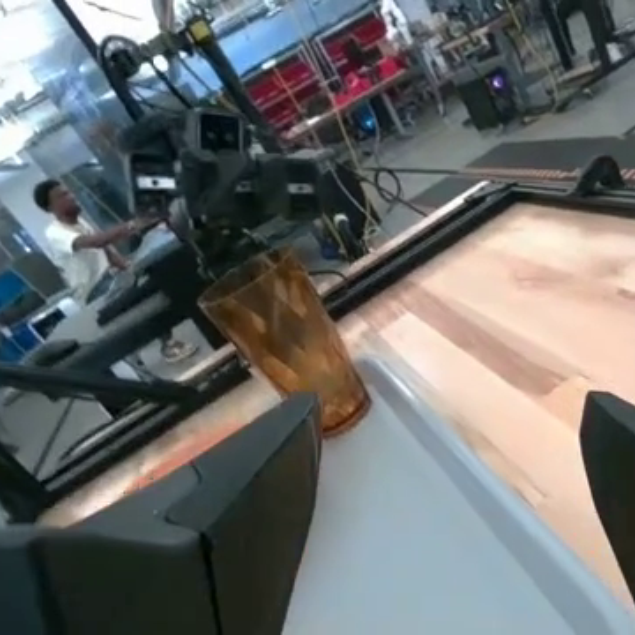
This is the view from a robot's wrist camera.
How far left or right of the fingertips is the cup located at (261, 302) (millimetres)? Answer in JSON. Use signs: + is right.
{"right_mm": -115}
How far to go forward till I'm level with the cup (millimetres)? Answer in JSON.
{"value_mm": 325}
